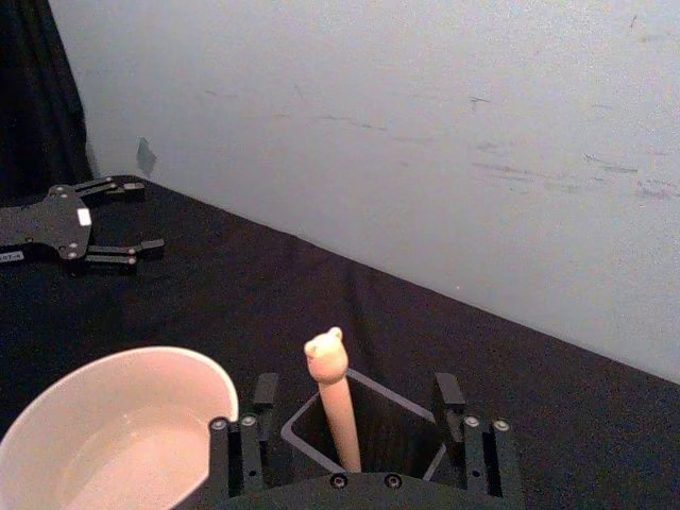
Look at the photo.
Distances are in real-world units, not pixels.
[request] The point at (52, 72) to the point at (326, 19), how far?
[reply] Around 654mm.
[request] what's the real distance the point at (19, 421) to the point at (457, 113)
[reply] 425mm
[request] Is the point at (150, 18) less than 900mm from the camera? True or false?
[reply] true
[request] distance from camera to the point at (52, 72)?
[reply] About 808mm.
